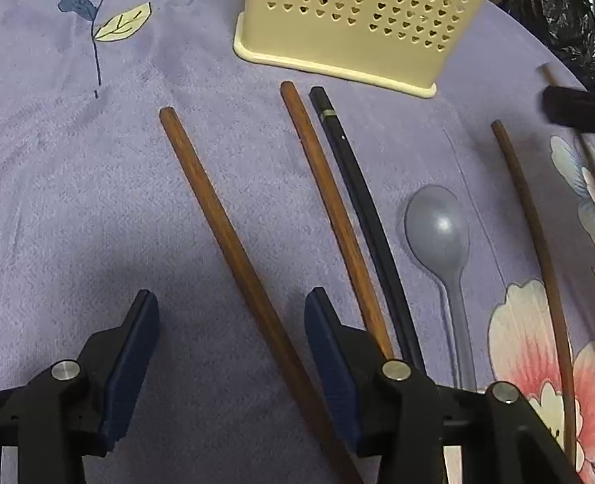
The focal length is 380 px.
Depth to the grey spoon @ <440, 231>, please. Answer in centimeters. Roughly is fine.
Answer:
16
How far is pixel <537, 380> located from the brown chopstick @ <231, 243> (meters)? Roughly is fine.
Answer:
0.16
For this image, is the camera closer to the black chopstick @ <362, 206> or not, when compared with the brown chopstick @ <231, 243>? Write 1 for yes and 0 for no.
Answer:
0
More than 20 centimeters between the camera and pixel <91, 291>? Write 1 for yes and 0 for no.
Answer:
0
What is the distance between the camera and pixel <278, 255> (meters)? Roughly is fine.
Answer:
0.14
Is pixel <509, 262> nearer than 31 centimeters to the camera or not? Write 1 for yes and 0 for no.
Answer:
1
